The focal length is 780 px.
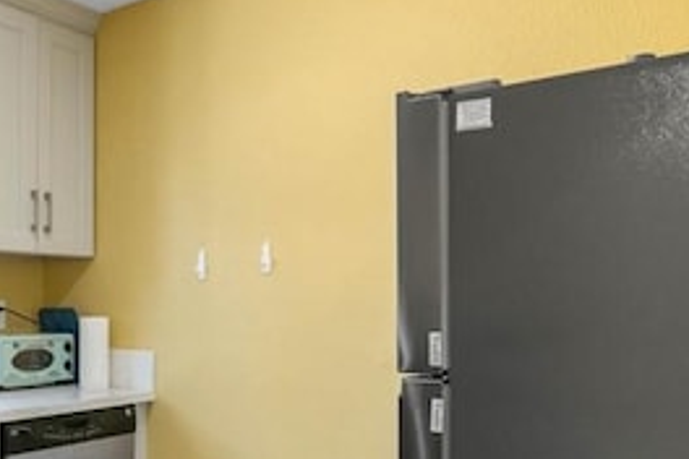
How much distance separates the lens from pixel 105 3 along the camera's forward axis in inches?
122

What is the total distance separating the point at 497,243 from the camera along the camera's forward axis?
1.31 metres

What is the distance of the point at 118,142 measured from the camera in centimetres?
309

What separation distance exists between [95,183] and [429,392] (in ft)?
7.11

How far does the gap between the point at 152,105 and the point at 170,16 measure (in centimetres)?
33

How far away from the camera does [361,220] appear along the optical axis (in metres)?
2.55

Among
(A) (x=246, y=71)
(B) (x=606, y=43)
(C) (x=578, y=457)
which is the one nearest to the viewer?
(C) (x=578, y=457)

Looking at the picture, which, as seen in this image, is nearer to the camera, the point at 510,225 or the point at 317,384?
the point at 510,225

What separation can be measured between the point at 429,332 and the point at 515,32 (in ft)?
4.26

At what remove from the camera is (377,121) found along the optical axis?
2580 millimetres

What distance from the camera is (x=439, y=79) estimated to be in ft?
8.21

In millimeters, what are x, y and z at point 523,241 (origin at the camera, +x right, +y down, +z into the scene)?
(257, 26, 1289)

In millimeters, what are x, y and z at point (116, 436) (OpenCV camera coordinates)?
(-833, 763, 2717)

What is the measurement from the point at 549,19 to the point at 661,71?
1203mm

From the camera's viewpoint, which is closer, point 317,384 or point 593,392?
point 593,392

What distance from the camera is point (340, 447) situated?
8.23ft

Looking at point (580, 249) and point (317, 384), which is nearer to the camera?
point (580, 249)

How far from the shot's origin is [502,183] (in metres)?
1.32

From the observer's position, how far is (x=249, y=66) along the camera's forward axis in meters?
2.83

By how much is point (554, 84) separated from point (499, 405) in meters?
0.49

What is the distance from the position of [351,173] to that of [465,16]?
537mm

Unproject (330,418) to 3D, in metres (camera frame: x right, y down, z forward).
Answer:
(-0.05, 0.62, 2.54)

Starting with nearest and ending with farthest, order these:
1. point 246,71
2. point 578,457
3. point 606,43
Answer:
point 578,457, point 606,43, point 246,71
